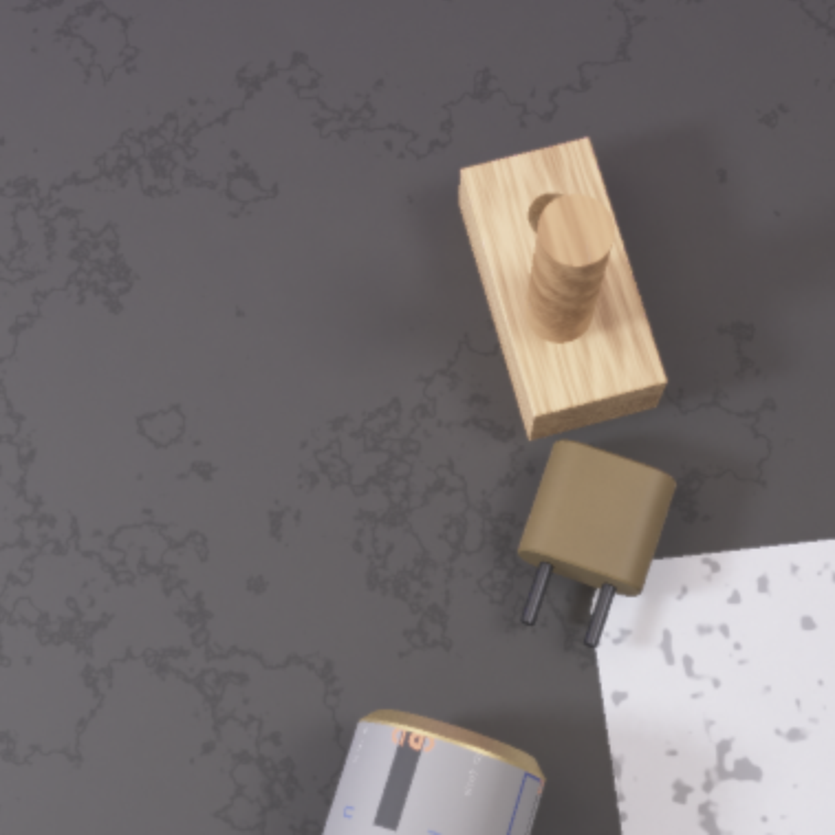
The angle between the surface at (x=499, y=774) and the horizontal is 32 deg.
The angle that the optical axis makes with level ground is 75 deg.
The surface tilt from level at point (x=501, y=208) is 0 deg.
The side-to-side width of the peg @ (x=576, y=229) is 2.0 cm.
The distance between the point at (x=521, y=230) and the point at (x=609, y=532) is 9.3 cm.
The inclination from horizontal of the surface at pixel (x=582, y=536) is 0 deg.
